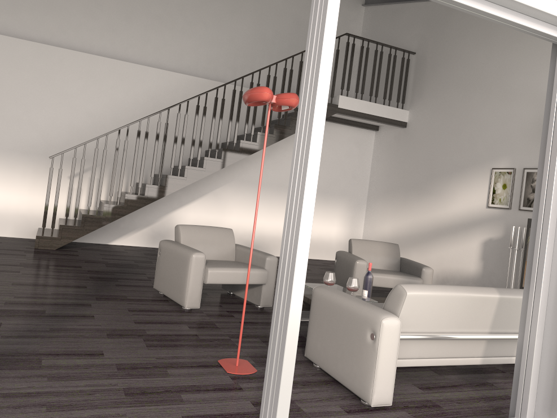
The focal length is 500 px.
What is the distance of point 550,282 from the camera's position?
2755 millimetres

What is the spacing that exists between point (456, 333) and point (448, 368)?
83 cm

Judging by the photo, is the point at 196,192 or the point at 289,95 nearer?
the point at 289,95

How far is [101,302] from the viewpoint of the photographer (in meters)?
4.45

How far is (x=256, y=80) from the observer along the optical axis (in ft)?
33.0

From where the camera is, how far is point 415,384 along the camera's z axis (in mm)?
3384

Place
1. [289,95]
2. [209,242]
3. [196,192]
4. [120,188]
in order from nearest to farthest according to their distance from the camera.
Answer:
[289,95]
[209,242]
[120,188]
[196,192]

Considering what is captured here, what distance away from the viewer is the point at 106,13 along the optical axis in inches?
347

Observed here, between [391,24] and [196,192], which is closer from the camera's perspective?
[196,192]

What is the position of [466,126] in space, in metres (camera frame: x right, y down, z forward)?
(2.97, -1.30, 7.87)

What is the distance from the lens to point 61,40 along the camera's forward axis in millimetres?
8560

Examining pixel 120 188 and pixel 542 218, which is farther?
pixel 120 188

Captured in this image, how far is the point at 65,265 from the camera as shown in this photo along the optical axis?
19.5ft

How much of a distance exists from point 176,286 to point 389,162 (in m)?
6.04

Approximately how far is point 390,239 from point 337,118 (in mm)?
2511

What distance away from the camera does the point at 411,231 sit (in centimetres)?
883

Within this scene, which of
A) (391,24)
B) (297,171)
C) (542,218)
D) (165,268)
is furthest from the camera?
(391,24)

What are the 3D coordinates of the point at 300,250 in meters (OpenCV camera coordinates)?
(0.09, 0.17, 2.04)

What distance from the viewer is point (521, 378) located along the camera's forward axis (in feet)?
9.21

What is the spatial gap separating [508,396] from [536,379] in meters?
0.70

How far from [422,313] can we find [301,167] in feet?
4.63

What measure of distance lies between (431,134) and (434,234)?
1733mm

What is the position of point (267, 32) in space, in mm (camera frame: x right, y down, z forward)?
(-231, -3612, 10081)
